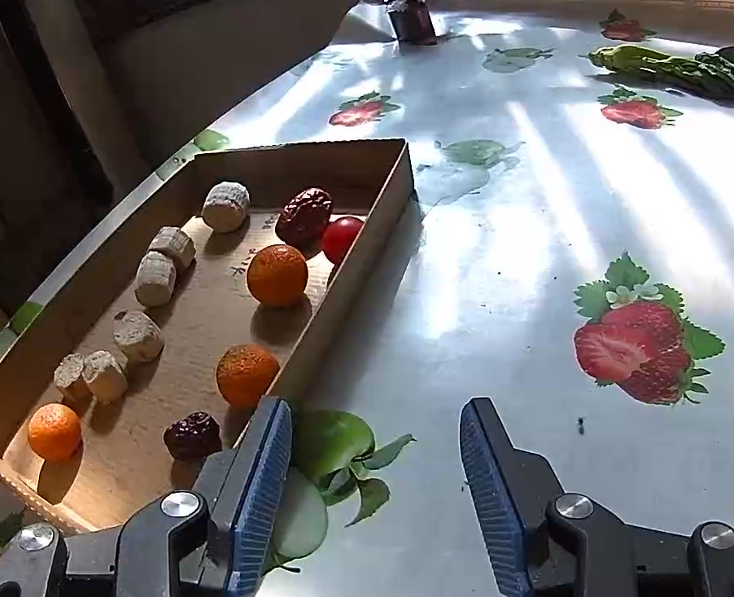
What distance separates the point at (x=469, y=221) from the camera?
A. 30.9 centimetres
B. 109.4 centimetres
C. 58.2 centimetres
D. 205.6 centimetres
A
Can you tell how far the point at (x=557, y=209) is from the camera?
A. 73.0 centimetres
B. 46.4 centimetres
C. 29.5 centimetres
C
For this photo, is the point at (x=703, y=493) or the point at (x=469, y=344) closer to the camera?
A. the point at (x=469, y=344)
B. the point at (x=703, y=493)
B
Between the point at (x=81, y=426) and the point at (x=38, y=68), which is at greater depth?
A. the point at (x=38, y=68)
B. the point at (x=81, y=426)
A
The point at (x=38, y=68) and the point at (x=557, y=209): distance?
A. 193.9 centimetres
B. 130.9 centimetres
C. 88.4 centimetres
A
